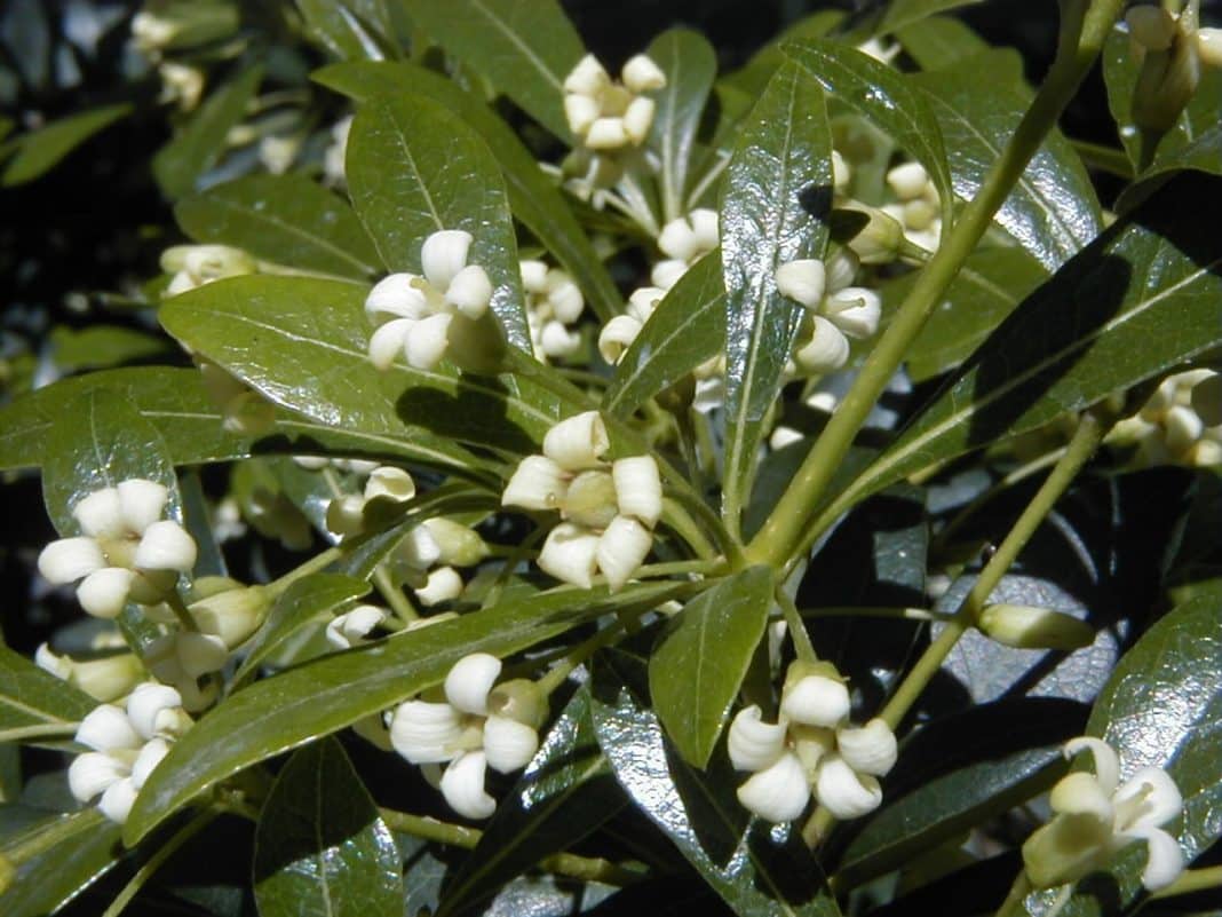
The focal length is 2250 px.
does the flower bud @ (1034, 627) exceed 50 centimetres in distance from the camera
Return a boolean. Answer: False
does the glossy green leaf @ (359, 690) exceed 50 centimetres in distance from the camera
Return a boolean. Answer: False
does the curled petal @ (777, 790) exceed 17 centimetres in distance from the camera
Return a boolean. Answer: True
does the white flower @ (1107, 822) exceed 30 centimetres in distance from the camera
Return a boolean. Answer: False
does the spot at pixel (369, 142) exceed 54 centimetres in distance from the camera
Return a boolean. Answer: False
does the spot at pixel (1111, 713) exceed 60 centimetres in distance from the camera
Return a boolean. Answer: False
